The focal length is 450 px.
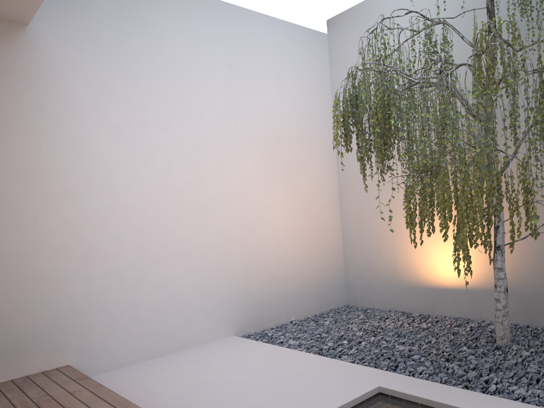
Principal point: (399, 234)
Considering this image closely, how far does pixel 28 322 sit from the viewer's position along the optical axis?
3.14 m

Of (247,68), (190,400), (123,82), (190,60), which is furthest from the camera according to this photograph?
(247,68)

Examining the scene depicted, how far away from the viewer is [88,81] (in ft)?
11.2

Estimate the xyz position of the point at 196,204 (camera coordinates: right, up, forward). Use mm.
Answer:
(-1826, 267, 4048)

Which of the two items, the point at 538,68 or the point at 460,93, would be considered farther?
the point at 460,93

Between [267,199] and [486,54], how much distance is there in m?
2.85

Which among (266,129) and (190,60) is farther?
(266,129)

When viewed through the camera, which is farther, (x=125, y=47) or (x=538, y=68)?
(x=125, y=47)

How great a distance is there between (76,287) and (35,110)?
1306 mm

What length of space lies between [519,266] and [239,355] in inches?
97.1

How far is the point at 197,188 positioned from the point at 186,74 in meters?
1.02

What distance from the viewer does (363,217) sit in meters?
5.11

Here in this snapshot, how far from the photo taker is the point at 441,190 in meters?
2.43

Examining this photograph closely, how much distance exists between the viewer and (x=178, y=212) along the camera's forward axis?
392 cm

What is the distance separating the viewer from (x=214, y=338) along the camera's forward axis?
13.6 ft

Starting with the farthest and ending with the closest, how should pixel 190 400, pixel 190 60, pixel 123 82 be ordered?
pixel 190 60, pixel 123 82, pixel 190 400

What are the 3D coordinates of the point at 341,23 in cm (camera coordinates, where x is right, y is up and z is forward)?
(-69, 240, 508)

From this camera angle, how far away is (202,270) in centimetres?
407

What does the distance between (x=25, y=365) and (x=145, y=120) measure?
6.61 feet

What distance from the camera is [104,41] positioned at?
3.51 meters

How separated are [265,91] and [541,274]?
3290mm

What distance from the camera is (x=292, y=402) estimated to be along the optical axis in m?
2.62

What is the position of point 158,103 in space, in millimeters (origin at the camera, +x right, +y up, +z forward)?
(-2065, 1111, 3809)
